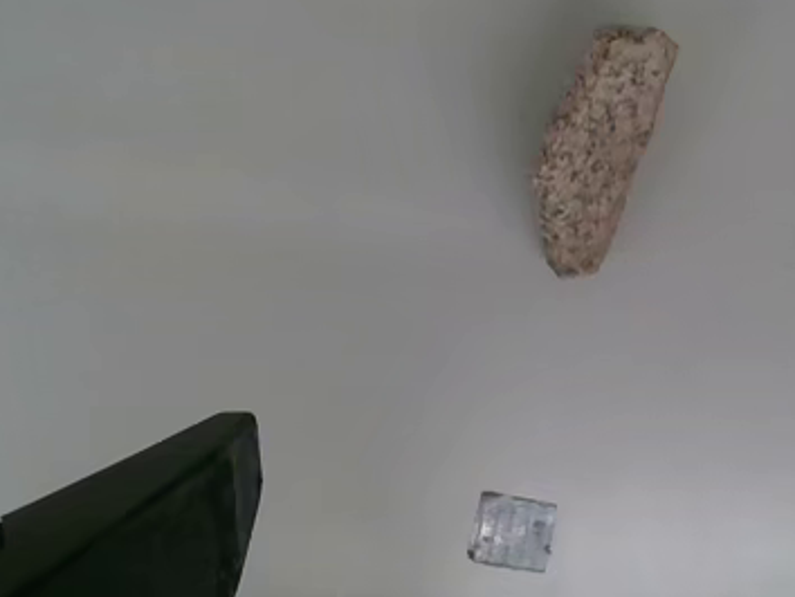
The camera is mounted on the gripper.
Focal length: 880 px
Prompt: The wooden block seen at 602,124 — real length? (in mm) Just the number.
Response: 66

